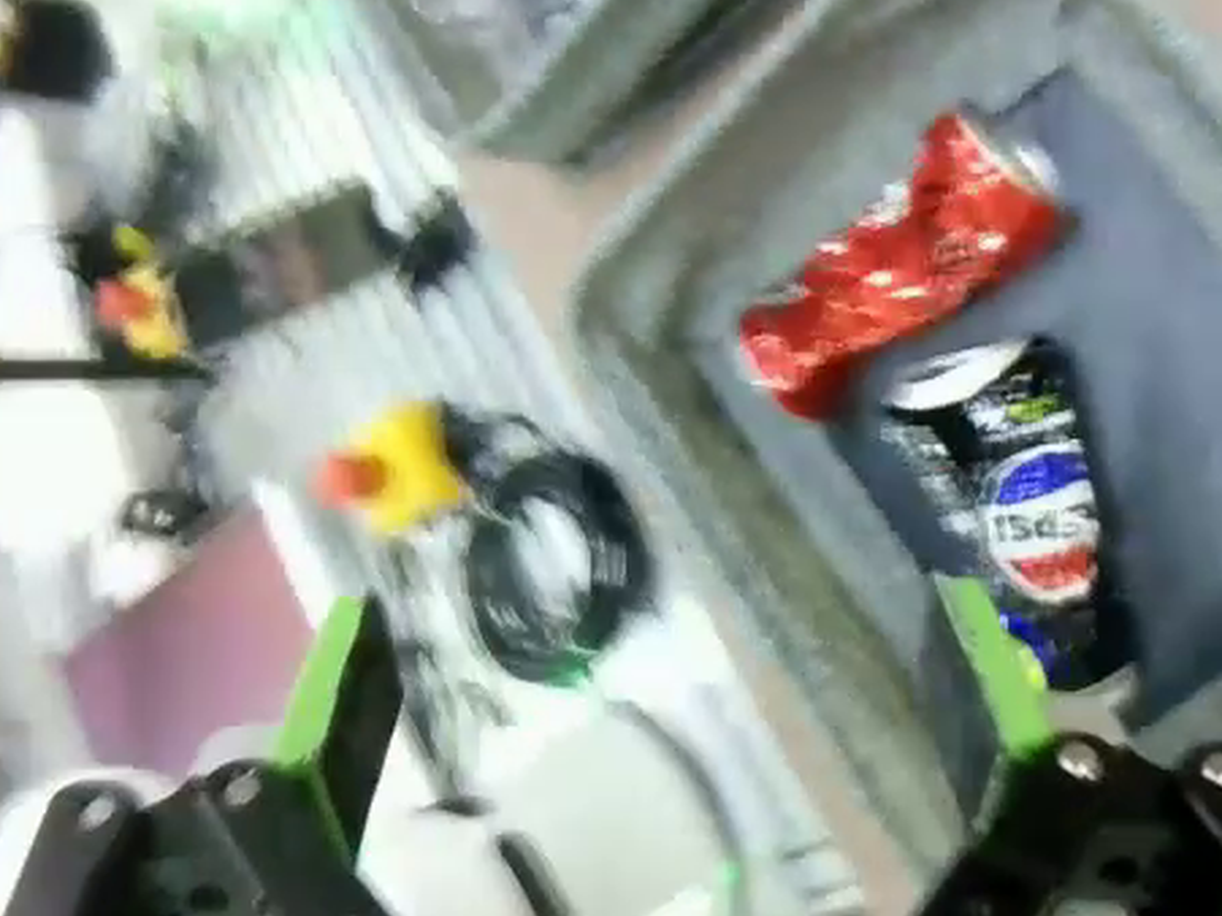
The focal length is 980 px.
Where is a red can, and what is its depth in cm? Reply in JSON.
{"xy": [971, 215], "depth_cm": 29.8}
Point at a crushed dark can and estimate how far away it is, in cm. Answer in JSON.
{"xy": [984, 424], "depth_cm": 29.2}
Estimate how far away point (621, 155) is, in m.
0.43
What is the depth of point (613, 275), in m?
0.35
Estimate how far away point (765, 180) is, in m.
0.36
